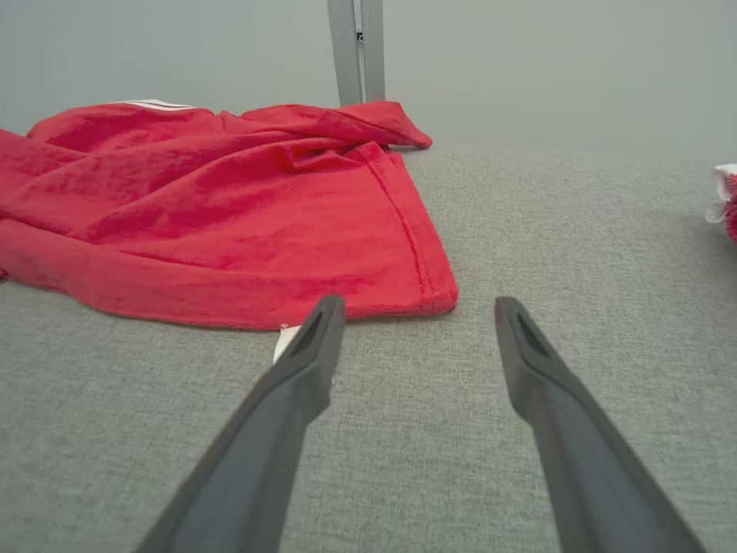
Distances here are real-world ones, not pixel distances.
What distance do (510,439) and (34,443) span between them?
189mm

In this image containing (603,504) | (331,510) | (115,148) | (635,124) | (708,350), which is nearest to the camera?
(603,504)

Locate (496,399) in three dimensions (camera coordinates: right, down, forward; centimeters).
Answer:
(5.2, 5.1, 15.2)

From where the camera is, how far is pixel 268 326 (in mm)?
183

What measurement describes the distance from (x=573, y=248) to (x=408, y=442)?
0.152m

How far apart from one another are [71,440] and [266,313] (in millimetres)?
89

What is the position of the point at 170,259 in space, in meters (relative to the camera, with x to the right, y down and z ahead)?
(-0.105, -0.009, 0.210)

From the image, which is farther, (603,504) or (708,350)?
(708,350)

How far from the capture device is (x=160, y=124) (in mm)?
339

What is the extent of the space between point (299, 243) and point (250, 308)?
55mm

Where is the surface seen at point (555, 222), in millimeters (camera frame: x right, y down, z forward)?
(122, -35, 237)

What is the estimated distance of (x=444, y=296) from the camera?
0.174m

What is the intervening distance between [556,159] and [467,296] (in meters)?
0.205

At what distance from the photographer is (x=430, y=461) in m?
0.138

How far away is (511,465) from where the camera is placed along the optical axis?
134mm

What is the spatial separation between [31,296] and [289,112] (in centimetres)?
19.5

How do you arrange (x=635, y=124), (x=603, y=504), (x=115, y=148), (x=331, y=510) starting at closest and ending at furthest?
(x=603, y=504), (x=331, y=510), (x=115, y=148), (x=635, y=124)

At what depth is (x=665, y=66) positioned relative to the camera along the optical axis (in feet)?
1.642

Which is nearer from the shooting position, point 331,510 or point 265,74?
point 331,510

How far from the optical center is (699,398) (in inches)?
5.68

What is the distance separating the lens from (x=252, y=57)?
61.9 centimetres

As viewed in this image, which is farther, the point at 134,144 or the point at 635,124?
the point at 635,124

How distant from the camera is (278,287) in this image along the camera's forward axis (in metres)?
0.187
